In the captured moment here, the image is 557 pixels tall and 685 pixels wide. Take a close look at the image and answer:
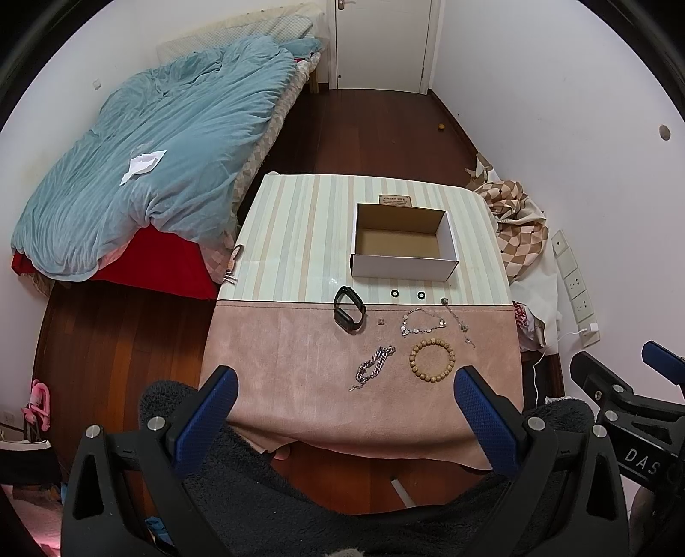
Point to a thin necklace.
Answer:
(422,324)

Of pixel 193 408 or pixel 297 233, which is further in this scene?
pixel 297 233

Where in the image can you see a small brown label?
(395,199)

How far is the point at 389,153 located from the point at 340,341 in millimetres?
1351

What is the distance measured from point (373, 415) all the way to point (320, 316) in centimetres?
18.5

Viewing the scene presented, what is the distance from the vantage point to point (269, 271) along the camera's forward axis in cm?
48.6

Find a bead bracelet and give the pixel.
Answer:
(431, 359)

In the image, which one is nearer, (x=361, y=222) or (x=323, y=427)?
(x=323, y=427)

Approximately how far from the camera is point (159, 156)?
43.2 cm

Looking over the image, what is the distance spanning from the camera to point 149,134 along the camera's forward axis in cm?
62.4

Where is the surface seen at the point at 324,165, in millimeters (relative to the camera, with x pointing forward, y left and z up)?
(1330, 110, 692)

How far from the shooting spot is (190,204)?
45.7 centimetres

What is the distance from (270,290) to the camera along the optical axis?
0.467 meters

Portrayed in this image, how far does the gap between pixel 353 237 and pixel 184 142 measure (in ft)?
1.573

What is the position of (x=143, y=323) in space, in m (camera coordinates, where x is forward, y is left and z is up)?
(0.883, 0.865, -0.139)

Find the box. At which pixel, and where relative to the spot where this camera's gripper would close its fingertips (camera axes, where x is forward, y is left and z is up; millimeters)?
(405,266), offset (305, -103, 76)

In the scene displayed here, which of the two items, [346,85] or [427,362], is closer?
[427,362]

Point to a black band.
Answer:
(349, 315)

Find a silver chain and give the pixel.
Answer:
[375,369]

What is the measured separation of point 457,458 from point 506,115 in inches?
57.60

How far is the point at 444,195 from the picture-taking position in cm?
58.8

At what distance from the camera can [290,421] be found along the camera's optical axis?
36.2 centimetres

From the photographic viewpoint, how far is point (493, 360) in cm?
40.1
